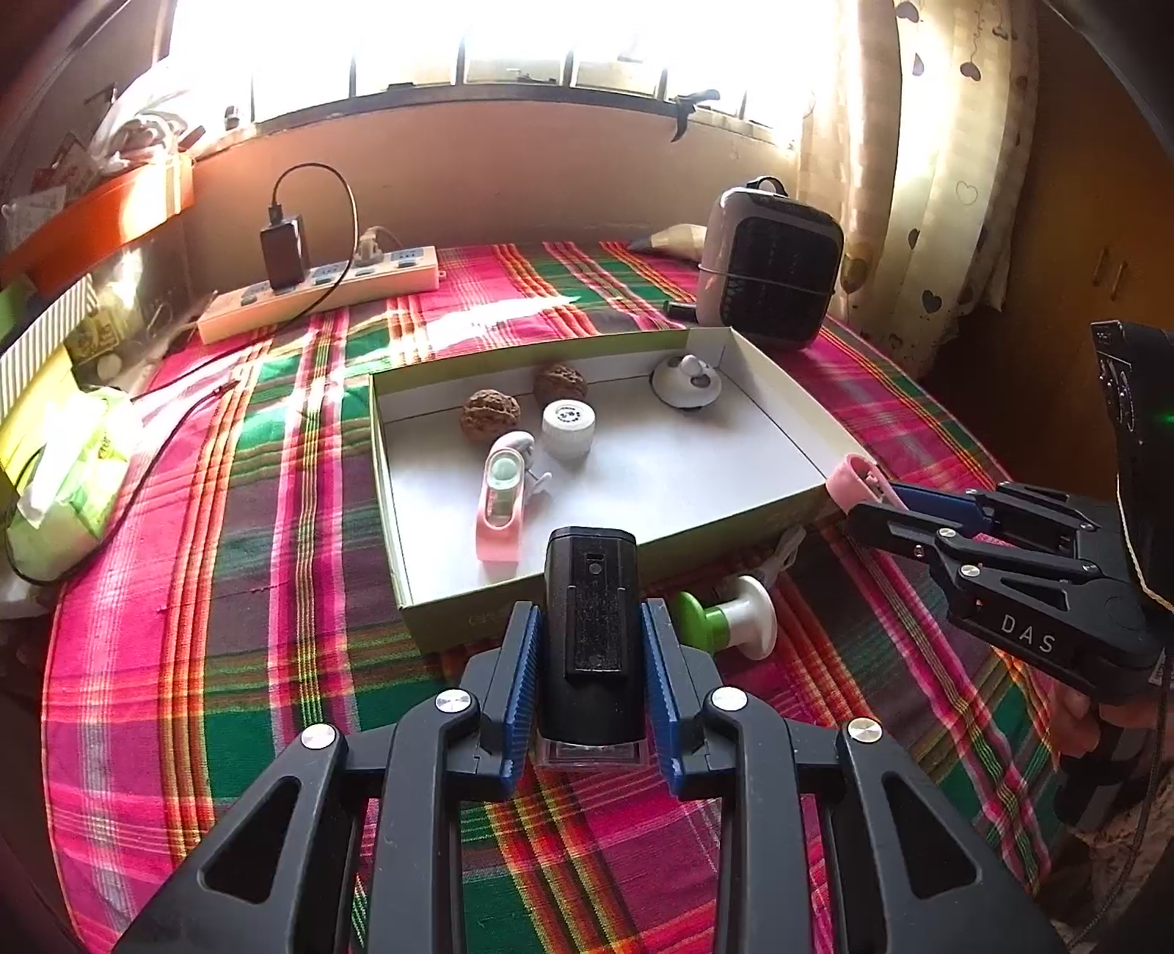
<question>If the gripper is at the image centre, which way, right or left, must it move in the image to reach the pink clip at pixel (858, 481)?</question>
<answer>right</answer>
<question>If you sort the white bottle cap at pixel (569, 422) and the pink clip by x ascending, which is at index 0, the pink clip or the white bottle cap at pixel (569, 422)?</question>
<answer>the white bottle cap</answer>
